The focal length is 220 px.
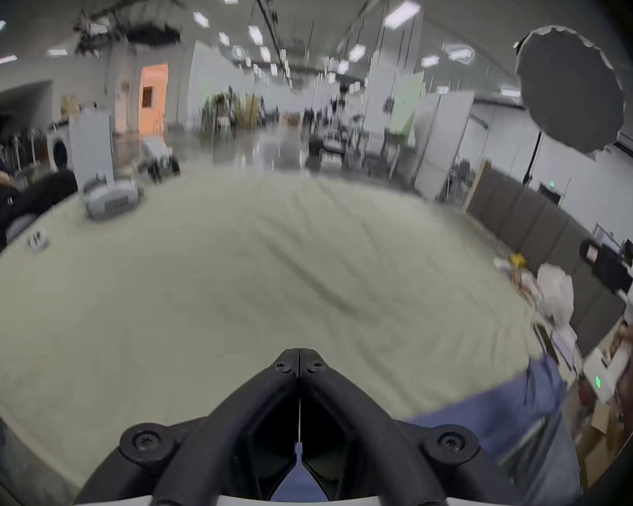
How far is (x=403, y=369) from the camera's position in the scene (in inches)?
11.31

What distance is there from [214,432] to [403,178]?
4.38 metres

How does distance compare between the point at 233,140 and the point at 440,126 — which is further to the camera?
the point at 233,140

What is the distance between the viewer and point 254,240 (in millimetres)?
474

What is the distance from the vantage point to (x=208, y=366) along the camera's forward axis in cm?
22.6

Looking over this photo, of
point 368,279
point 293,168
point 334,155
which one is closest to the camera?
point 368,279

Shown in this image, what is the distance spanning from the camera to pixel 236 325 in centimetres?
29.0

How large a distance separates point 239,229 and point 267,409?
47.5cm

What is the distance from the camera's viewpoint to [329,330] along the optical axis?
12.70 inches

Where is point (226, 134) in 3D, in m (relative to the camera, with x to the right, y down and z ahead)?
(-2.117, -2.875, 4.522)

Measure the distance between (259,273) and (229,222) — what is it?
0.20m

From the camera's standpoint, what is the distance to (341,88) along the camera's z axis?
3.28 m

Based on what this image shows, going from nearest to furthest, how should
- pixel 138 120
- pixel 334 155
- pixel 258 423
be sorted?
pixel 258 423, pixel 334 155, pixel 138 120

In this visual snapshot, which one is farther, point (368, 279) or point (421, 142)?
point (421, 142)

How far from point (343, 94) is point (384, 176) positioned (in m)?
1.72

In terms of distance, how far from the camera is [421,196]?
10.190 ft

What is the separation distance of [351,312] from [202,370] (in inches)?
9.69

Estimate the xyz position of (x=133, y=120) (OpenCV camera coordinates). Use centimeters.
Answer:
(-541.4, -408.2, 424.6)

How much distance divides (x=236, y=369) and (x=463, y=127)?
3177mm

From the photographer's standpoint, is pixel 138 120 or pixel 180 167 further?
pixel 138 120

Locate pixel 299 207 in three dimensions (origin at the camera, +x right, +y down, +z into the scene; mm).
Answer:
(-52, -141, 673)

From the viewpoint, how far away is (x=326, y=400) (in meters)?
0.07

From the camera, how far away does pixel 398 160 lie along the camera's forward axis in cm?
402.9
